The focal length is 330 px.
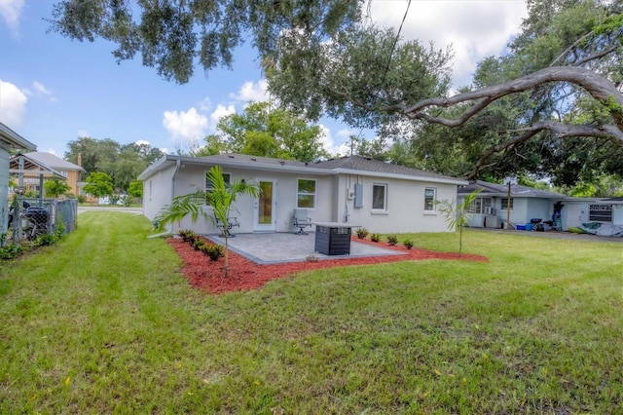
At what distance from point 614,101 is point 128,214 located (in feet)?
76.0

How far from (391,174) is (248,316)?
10965 millimetres

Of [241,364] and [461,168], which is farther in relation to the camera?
[461,168]

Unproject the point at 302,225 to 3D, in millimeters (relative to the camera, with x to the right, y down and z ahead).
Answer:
(-344, 670, 12203)

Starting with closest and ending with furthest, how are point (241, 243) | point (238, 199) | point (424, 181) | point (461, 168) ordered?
1. point (241, 243)
2. point (238, 199)
3. point (424, 181)
4. point (461, 168)

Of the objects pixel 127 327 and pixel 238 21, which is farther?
pixel 238 21

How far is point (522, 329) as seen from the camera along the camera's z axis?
3830 mm

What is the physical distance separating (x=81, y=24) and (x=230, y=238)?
6.50m

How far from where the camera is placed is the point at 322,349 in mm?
3211

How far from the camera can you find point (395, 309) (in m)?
4.36

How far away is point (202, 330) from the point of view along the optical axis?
3.55m

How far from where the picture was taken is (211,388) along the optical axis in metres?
2.55

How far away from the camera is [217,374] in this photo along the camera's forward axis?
274cm

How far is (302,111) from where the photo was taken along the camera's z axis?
422 inches

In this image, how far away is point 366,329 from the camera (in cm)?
370

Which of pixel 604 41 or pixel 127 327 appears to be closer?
pixel 127 327

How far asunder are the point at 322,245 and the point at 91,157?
2190 inches

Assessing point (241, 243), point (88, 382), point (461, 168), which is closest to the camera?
point (88, 382)

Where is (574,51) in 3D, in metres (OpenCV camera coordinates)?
(8.40, -4.98, 10.46)

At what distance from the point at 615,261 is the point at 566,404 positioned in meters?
8.44

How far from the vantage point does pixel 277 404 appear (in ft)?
7.88

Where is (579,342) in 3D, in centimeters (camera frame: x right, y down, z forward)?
(290, 146, 355)

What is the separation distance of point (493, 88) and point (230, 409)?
19.7 ft
